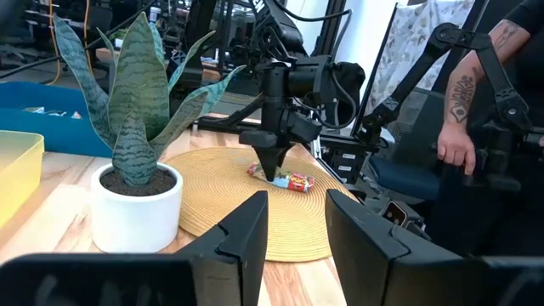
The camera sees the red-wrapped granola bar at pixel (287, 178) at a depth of 21.0 in.
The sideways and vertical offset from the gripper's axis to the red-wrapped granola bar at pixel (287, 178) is 0.6 in right and 6.6 in down.
